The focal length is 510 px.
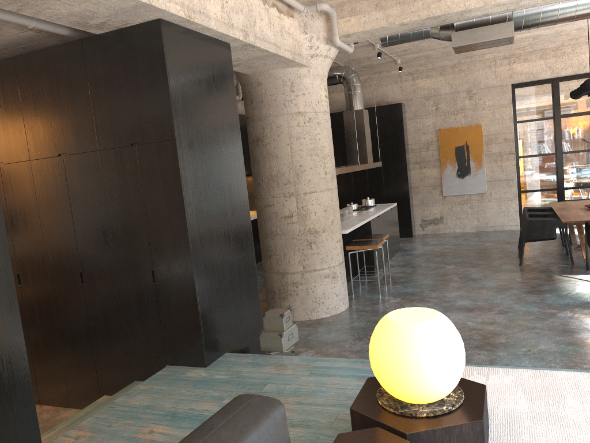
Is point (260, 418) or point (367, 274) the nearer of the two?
point (260, 418)

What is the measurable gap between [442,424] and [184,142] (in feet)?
8.46

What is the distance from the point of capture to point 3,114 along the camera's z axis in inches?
169

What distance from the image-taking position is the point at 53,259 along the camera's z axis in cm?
431

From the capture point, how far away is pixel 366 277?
8.22 meters

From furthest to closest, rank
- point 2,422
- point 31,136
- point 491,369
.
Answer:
point 31,136 > point 491,369 > point 2,422

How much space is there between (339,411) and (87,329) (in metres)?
2.39

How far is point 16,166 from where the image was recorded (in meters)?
4.32

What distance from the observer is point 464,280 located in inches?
291

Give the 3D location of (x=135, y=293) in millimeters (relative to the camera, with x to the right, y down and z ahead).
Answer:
(-1261, 570, 4031)

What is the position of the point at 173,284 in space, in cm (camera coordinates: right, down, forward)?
(-92, 47, 388)

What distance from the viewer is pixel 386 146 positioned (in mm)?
11548

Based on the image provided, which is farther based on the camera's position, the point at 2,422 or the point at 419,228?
the point at 419,228

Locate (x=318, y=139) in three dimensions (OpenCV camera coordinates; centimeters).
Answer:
(29, -99, 618)

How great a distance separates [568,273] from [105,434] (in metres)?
6.47

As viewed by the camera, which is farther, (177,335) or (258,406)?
(177,335)

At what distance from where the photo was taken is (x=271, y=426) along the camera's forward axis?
1.60 metres

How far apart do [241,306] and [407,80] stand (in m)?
8.69

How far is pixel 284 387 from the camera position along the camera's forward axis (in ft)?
11.1

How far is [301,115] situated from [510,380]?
3887 millimetres

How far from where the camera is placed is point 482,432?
2.26 metres

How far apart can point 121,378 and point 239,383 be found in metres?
1.28

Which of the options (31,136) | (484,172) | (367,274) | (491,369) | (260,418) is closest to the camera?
(260,418)
